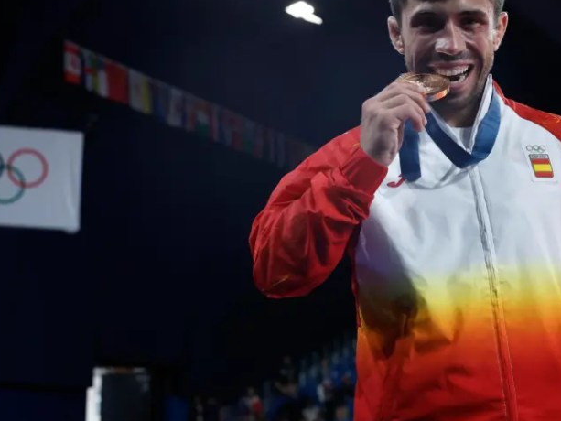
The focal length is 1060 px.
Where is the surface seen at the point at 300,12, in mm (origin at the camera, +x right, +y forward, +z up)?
(256, 13423, 2511)

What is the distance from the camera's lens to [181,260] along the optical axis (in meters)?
18.9

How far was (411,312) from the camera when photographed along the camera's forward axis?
1.77 m

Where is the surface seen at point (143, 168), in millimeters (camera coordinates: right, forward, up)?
(-2318, 17977, 704)

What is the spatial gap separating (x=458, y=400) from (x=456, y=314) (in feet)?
0.47

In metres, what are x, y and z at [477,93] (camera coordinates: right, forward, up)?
(0.36, 1.95, 0.22)

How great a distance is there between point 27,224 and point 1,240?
4.89 m

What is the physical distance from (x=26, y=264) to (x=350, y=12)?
6.48 m

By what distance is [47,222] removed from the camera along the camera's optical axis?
10.9m

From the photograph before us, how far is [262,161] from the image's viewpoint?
1969 centimetres

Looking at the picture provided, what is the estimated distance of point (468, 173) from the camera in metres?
1.87

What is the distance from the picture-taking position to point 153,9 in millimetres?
14213

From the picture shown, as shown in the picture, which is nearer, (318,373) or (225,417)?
(225,417)

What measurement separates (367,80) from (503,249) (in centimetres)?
1372

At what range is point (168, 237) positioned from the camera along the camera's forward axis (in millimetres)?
18579

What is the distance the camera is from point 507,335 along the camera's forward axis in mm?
1746

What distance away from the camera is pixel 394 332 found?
1784 mm

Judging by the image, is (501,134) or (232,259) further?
(232,259)

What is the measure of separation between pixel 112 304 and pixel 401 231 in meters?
16.1

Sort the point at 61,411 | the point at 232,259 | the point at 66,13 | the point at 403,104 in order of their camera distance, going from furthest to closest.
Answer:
the point at 232,259 → the point at 61,411 → the point at 66,13 → the point at 403,104

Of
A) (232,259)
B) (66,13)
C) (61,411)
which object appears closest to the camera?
(66,13)

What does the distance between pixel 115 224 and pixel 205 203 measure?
223cm

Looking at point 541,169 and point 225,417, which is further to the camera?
point 225,417
